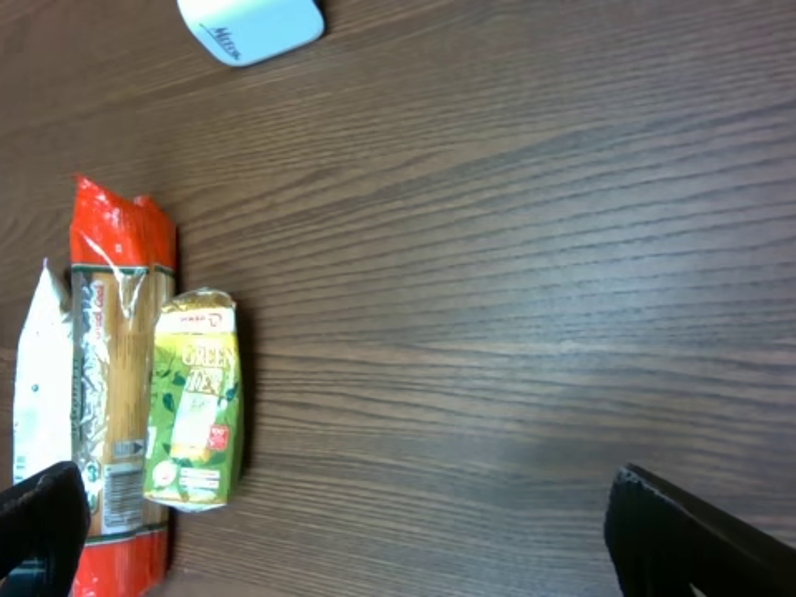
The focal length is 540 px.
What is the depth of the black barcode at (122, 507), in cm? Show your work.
Real span ≈ 4.0 cm
Edge pixels: (122, 530), (124, 467)
Span in pixels = √((124 − 122)² + (530 − 467)²) = 63 px
Depth = focal length × real span / span in pixels = 540 × 4.0 / 63 = 34.3 cm
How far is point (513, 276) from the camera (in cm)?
31.0
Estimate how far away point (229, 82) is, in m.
0.414
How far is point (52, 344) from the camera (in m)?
0.414
